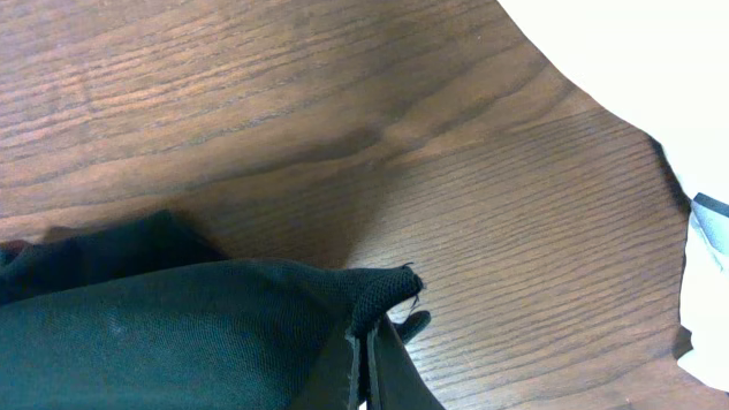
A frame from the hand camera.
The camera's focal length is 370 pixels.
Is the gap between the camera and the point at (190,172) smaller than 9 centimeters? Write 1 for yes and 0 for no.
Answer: 0
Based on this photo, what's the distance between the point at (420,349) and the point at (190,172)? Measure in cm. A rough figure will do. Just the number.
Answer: 18
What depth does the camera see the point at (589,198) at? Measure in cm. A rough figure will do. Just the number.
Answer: 23
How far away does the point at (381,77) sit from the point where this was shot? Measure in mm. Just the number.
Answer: 225
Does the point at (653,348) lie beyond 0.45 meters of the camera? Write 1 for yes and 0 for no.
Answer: 0
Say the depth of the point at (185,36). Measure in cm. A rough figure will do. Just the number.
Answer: 23
